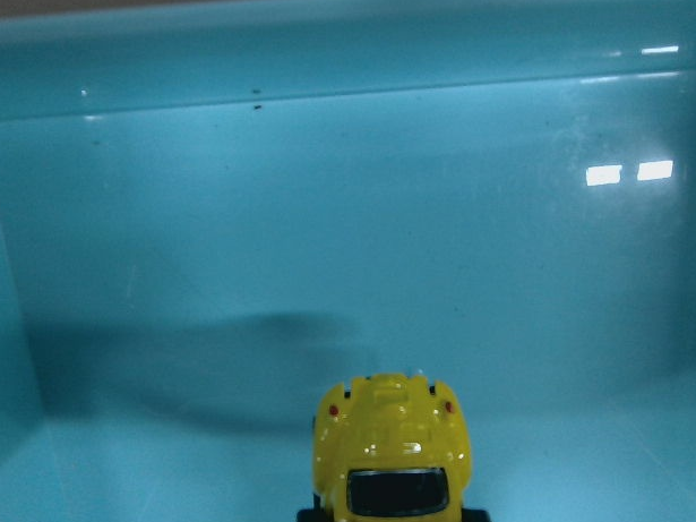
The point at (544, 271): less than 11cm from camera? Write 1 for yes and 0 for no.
0

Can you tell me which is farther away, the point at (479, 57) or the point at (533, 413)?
point at (533, 413)

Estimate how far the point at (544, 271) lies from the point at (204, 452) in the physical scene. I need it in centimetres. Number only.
15.5

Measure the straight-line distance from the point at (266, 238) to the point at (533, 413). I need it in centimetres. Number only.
12.9

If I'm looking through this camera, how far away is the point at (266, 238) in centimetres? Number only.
19.5

